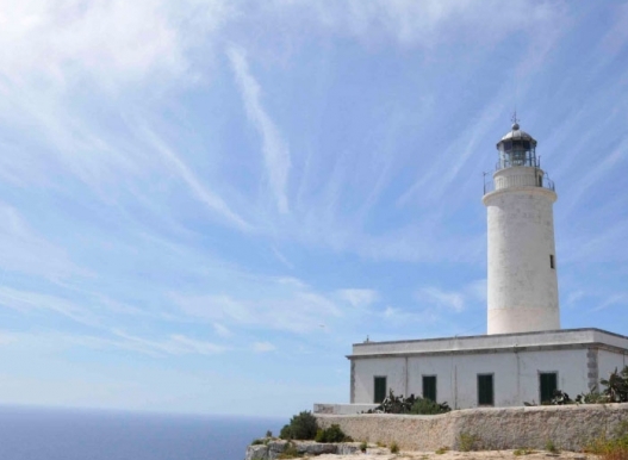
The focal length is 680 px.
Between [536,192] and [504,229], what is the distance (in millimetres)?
1965

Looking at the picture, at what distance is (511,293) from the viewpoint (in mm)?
26492

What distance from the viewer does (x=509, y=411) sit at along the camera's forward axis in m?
15.0

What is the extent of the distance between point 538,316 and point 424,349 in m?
4.47

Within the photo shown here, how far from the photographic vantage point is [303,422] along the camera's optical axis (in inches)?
899

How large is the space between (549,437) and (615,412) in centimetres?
146

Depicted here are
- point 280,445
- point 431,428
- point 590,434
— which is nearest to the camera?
point 590,434

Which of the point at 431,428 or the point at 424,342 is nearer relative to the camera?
the point at 431,428

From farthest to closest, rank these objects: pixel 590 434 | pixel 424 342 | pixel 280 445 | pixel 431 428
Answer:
1. pixel 424 342
2. pixel 280 445
3. pixel 431 428
4. pixel 590 434

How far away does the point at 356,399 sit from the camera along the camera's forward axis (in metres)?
27.6

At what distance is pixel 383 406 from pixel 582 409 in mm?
10742

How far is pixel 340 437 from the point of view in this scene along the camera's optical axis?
825 inches

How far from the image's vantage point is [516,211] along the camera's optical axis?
27181mm

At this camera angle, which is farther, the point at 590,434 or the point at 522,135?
the point at 522,135

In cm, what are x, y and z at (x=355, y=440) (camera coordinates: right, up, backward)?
(128, -644, -2071)

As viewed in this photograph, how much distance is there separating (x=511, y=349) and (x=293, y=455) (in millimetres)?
9048

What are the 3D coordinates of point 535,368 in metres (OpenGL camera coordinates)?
(7.49, -4.70, -22.95)

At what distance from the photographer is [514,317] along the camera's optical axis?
85.9ft

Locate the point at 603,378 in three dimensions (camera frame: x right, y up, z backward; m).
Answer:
(9.33, -4.78, -21.89)

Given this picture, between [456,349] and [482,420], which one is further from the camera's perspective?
[456,349]

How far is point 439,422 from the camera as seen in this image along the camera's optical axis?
1675 centimetres

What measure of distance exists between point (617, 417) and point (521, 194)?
15.1 meters

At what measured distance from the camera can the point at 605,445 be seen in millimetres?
12901
